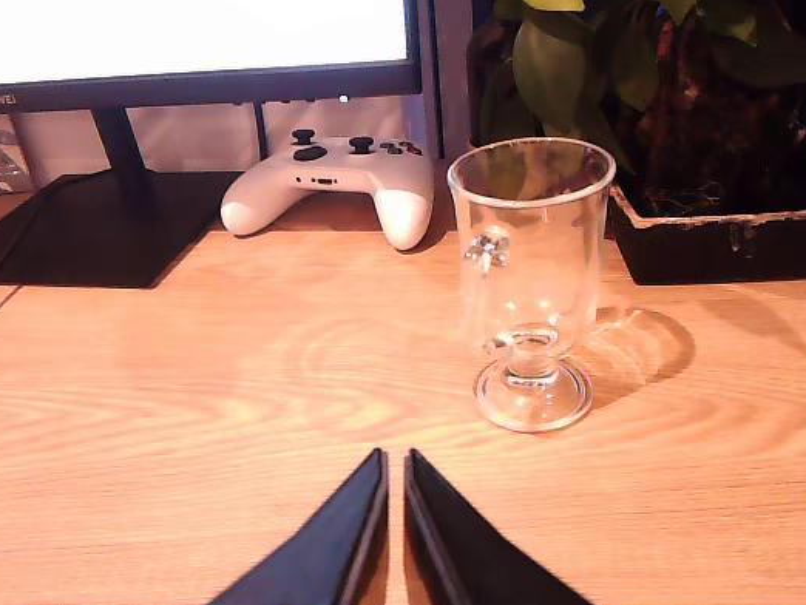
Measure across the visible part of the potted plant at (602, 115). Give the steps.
Physical size ≈ 19.4 cm
Edges: (474, 115), (797, 115)
Size in pixels = 797 − 474 = 323 px
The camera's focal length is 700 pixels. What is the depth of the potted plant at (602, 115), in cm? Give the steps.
Distance = focal length × physical size / size in pixels = 700 × 19.4 / 323 = 42.0 cm
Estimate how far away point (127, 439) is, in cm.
34.0
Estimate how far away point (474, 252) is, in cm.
26.3
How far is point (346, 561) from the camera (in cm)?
8.9
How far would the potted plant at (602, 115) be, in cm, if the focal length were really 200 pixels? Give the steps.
Distance = focal length × physical size / size in pixels = 200 × 19.4 / 323 = 12.0 cm
